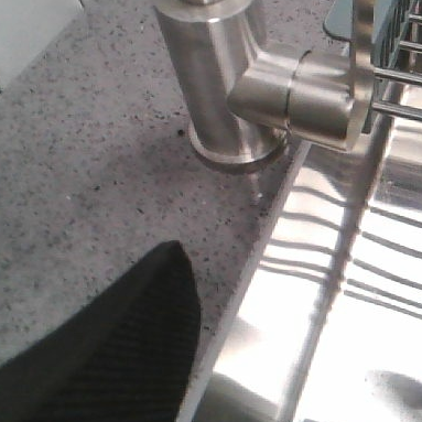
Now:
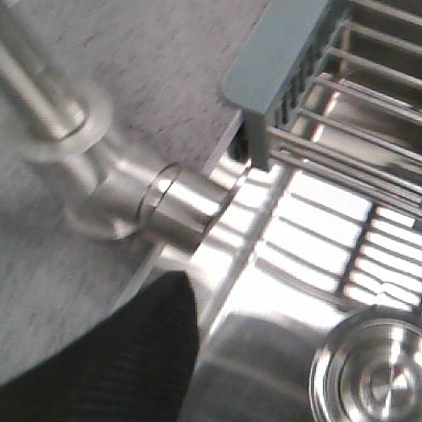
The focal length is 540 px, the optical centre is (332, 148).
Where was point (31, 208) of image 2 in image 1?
[155, 148]
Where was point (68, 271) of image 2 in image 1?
[203, 204]
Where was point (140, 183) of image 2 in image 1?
[293, 78]
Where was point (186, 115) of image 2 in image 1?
hidden
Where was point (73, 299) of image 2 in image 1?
[211, 231]
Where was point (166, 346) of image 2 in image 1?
on the gripper
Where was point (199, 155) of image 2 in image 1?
hidden
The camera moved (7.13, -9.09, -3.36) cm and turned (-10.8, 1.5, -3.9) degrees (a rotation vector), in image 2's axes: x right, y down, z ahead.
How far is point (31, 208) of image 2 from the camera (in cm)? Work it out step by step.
Match in image 1: (155, 148)
Lens distortion: small
Corrected for the turn = (155, 148) rotated by (10.8, -1.5, 3.9) degrees = (139, 32)
Disparity in y = 32 - 208 = -176 px
Pixels from centre = 32 - 148 = -116 px
Depth = (focal length * move down - pixels from centre * move ahead) / disparity = (540 * (-9.09) - (-116) * (-3.36)) / (-176) = (-4908.6 - 389.76) / (-176) = -5298.36 / (-176) = 30.1 cm
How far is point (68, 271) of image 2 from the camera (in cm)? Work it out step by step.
Match in image 1: (203, 204)
Lens distortion: small
Corrected for the turn = (203, 204) rotated by (10.8, -1.5, 3.9) degrees = (188, 93)
Disparity in y = 93 - 271 = -178 px
Pixels from centre = 93 - 148 = -55 px
Depth = (focal length * move down - pixels from centre * move ahead) / disparity = (540 * (-9.09) - (-55) * (-3.36)) / (-178) = (-4908.6 - 184.8) / (-178) = -5093.4 / (-178) = 28.6 cm
